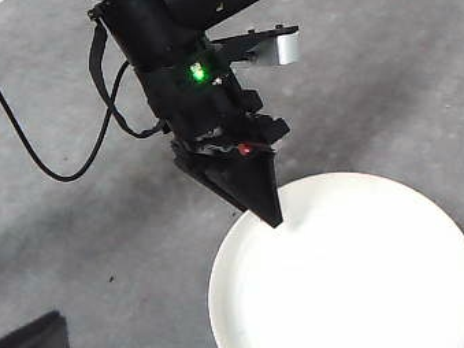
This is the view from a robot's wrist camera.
Relative to the hand, does the white plate at (351, 313) fall on the left or right?
A) left
B) right
B

What's the z-distance of the white plate at (351, 313) from the camera?
A) 66.6 cm
B) 93.7 cm
C) 47.4 cm
C

